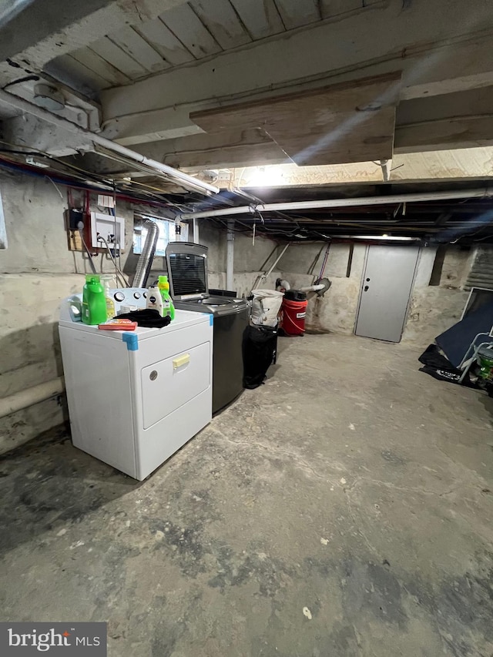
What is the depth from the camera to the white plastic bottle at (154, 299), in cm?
169.0
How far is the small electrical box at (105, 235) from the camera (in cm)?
214.1
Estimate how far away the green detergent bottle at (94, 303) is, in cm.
154.1
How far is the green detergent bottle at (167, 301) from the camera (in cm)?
174.8
